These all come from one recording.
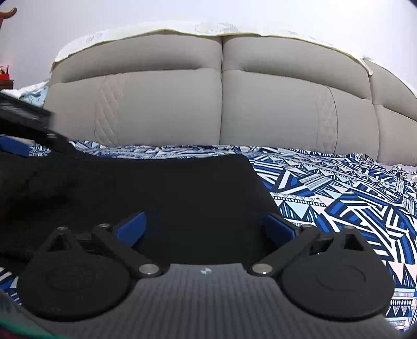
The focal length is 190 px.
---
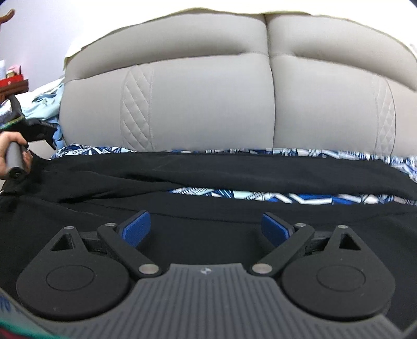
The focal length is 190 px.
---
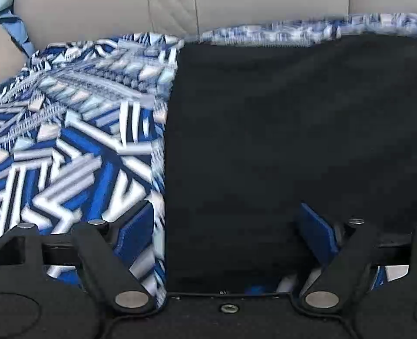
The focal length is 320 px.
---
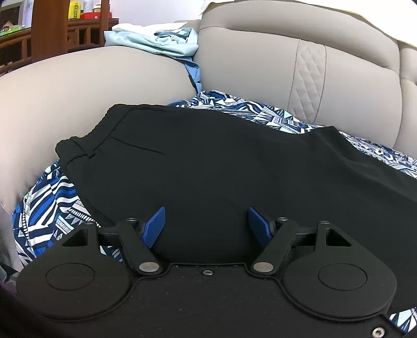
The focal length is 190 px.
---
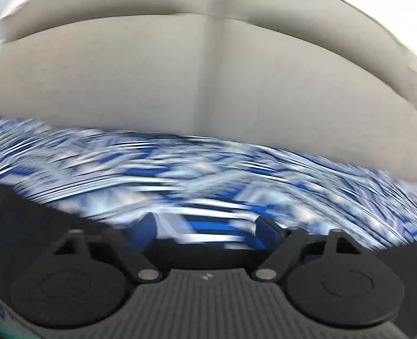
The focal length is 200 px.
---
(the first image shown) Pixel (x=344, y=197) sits 8.2 inches from the camera.
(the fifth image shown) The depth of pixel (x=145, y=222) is 4.2 inches.
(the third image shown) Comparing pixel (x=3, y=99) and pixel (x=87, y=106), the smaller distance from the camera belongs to pixel (x=87, y=106).
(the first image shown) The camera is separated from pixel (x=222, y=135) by 21.1 inches.
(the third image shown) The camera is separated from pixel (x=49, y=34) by 21.0 inches.
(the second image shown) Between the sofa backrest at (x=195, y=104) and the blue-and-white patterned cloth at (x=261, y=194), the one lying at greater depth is the sofa backrest.
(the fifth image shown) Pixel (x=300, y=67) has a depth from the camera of 11.8 inches.
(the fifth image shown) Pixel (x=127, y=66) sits 11.1 inches from the camera.
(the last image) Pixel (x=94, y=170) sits 7.2 inches from the camera.
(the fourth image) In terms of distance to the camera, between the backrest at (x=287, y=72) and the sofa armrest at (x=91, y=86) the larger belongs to the backrest.
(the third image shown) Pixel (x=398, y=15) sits 19.3 inches from the camera.
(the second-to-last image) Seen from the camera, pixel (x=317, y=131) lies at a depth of 10.1 inches.
